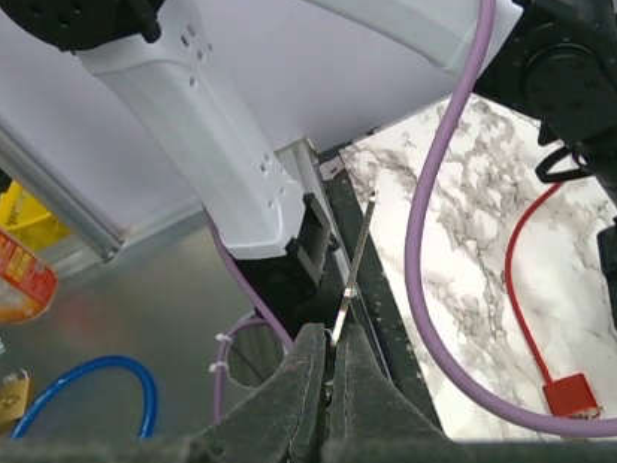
> Please tell me the depth of the spot at pixel x=541, y=338 as seen from the camera. Give it in cm. Spell it out.
Forty-seven centimetres
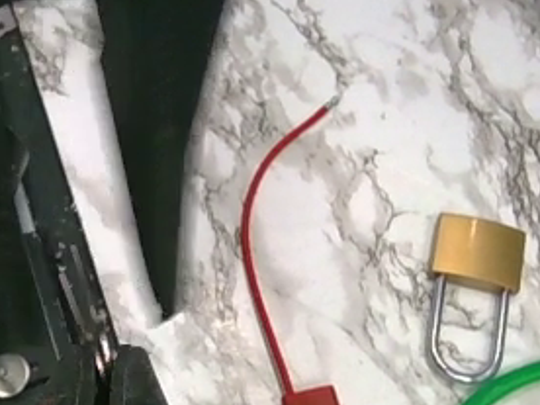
> Please tell me the depth of the spot at pixel x=517, y=308 as seen from the camera. Give it in cm. Spell it out.
Fifty-three centimetres
